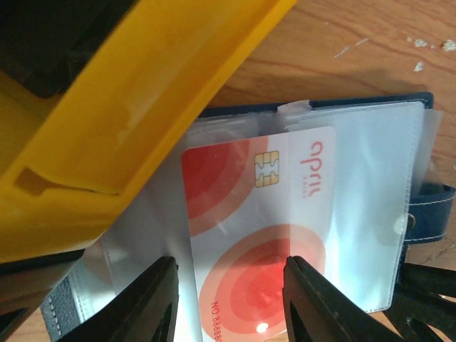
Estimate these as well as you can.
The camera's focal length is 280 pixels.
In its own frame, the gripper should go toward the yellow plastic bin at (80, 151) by one inch to the left and two inches up.
